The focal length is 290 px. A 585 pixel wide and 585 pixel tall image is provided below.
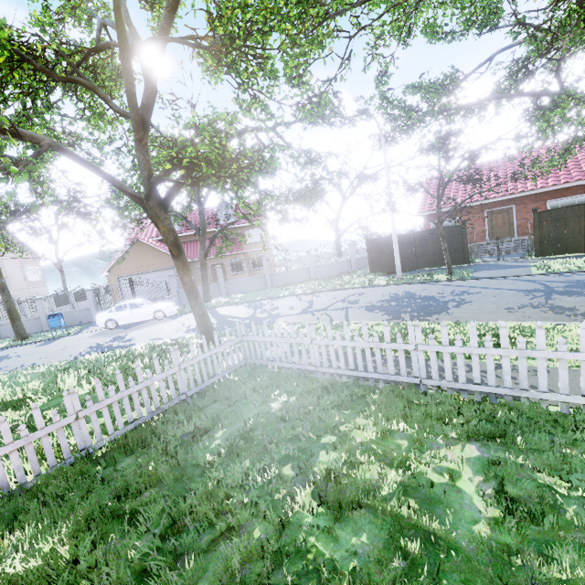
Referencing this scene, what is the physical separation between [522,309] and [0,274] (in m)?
26.8

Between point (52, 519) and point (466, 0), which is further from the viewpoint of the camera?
point (466, 0)

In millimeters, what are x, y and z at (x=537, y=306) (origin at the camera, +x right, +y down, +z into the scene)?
(7060, 408, 8414)

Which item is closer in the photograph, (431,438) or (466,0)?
(431,438)

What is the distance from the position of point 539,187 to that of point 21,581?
2573cm

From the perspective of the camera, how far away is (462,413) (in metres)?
4.10

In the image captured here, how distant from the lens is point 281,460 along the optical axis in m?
3.68

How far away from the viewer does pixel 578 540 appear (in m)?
2.26

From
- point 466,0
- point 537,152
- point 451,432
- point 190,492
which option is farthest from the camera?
point 537,152

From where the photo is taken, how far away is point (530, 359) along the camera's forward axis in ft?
17.5

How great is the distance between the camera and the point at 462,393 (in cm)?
446

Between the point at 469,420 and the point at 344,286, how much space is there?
46.0 ft

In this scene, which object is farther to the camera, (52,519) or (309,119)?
(309,119)

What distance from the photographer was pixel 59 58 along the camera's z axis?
7746mm

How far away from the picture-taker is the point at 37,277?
31.2 meters

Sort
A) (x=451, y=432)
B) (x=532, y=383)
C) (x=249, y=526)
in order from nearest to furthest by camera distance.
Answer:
(x=249, y=526), (x=451, y=432), (x=532, y=383)

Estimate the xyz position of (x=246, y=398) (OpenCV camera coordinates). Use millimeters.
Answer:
(-846, 1936, 5363)

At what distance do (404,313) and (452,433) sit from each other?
689 cm

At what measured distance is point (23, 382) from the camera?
9227 mm

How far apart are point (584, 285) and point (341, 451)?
11.1 m

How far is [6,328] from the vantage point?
21203mm

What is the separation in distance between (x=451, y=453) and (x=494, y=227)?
2257 cm

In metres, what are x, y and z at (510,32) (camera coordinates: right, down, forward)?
(7.76, -9.26, 10.41)
